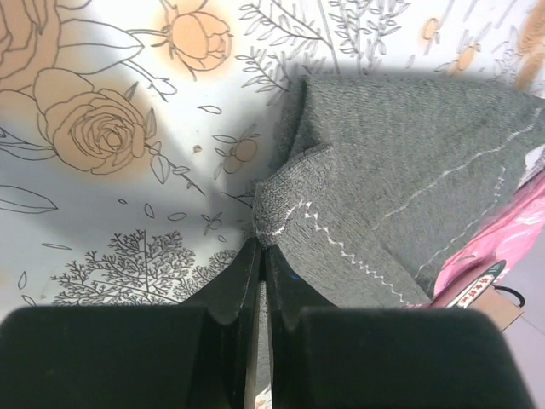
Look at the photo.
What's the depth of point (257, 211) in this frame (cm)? 13.8 cm
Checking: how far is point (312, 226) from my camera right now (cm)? 17.2 cm
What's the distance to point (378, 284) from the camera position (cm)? 29.5 cm
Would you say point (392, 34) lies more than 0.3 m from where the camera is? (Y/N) N
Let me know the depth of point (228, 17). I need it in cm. 9.6 cm
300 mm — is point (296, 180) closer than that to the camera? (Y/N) Y
